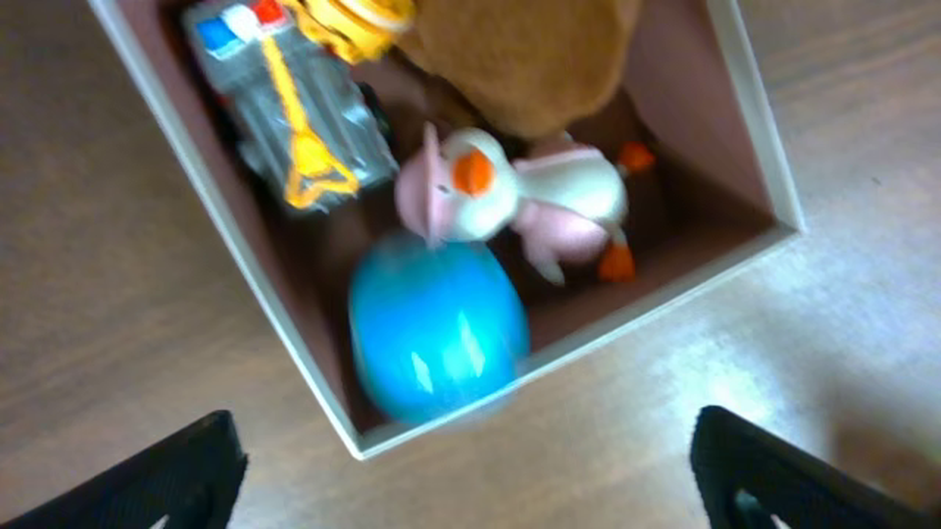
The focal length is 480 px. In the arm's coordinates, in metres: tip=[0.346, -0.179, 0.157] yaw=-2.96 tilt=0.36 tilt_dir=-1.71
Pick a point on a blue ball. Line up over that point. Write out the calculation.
Blue ball: at (435, 306)
Where the gripper would land: (444, 336)
Error right in the image ≈ -0.002 m
Error up in the image ≈ 0.010 m
Image right, in the arm's axes = (cos(yaw), sin(yaw)) = (cos(-2.96), sin(-2.96)) = (-0.984, -0.181)
Image up, in the arm's axes = (-sin(yaw), cos(yaw)) = (0.181, -0.984)
Move = error right * image right + error up * image up = -0.002 * (-0.984, -0.181) + 0.010 * (0.181, -0.984) = (0.004, -0.009) m
Target = tip + move = (0.346, -0.179) + (0.004, -0.009) = (0.350, -0.188) m
Distance to move = sqrt(0.004^2 + (-0.009)^2) = 0.010 m
Lined up before moving (within 0.02 m)? 0.010 < 0.02, so yes
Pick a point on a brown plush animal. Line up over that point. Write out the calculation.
Brown plush animal: at (527, 53)
Where the gripper would land: (444, 336)
Error right in the image ≈ 0.032 m
Error up in the image ≈ 0.104 m
Image right, in the arm's axes = (cos(yaw), sin(yaw)) = (cos(-2.96), sin(-2.96)) = (-0.984, -0.181)
Image up, in the arm's axes = (-sin(yaw), cos(yaw)) = (0.181, -0.984)
Move = error right * image right + error up * image up = 0.032 * (-0.984, -0.181) + 0.104 * (0.181, -0.984) = (-0.013, -0.108) m
Target = tip + move = (0.346, -0.179) + (-0.013, -0.108) = (0.333, -0.287) m
Distance to move = sqrt((-0.013)^2 + (-0.108)^2) = 0.109 m
Lined up before moving (within 0.02 m)? 0.109 >= 0.02, so no
